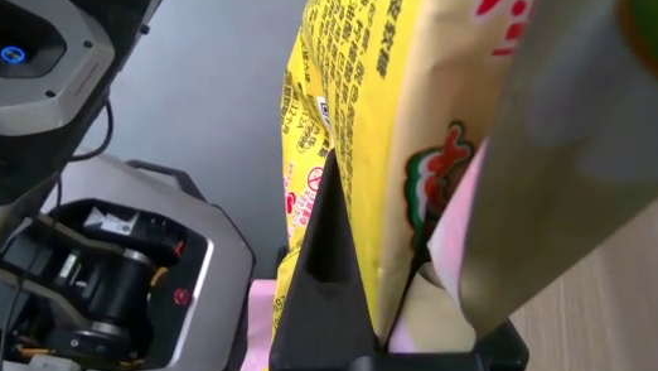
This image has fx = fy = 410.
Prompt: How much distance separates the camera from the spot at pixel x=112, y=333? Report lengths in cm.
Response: About 69.1cm.

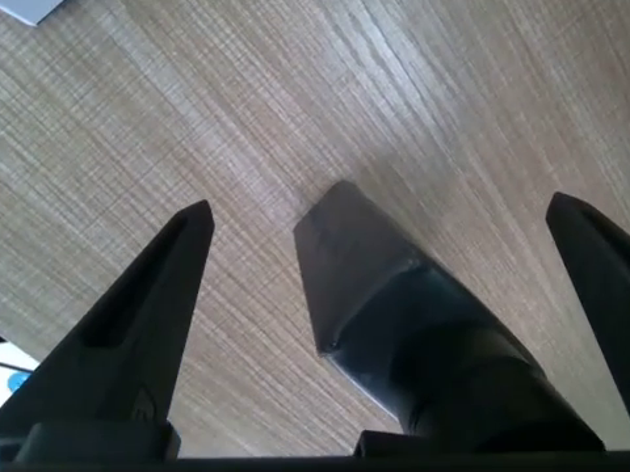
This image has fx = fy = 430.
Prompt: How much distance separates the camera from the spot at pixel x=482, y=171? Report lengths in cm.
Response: About 17.9cm.

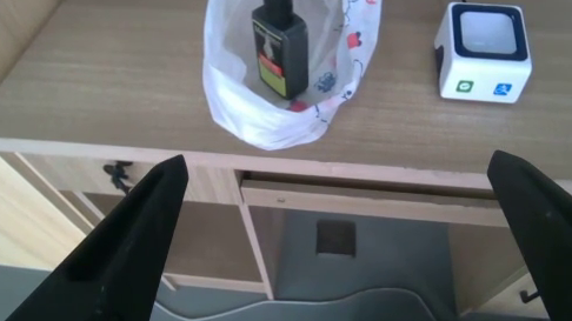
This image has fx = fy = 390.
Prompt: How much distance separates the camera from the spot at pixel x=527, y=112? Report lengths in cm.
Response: About 46.0cm.

